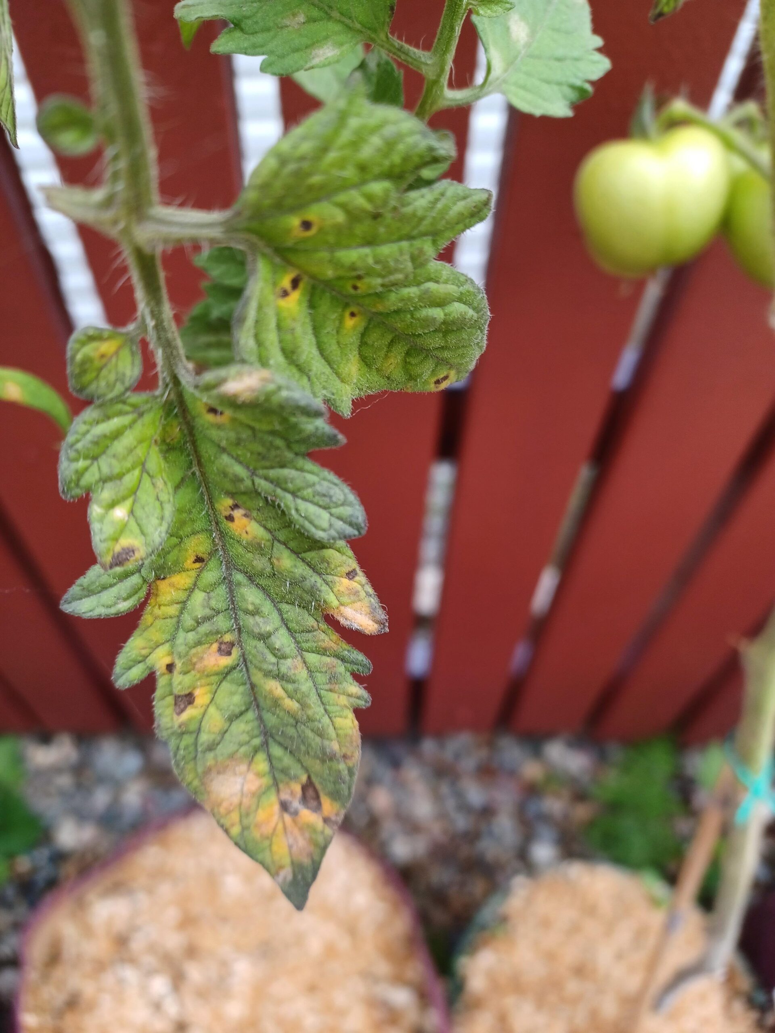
**Question:** depth of the unripe tomato at (652, 198)
(a) 1.028m (b) 0.139m (c) 0.528m (d) 0.271m
**Answer:** (d)

**Question:** depth from camera for the curled leaf at (102, 362)
(a) 0.172m (b) 0.058m (c) 0.120m (d) 0.083m
**Answer:** (a)

**Question:** Quick check: how far is the curled leaf at (102, 362) from the surface at (591, 381)?
(a) 1.083m (b) 0.520m (c) 0.250m (d) 2.254m
**Answer:** (c)

**Question:** Relative to the camera, is the surface at (154, 59) farther off than the tomato leaf at (256, 622)?
(a) No (b) Yes
**Answer:** (b)

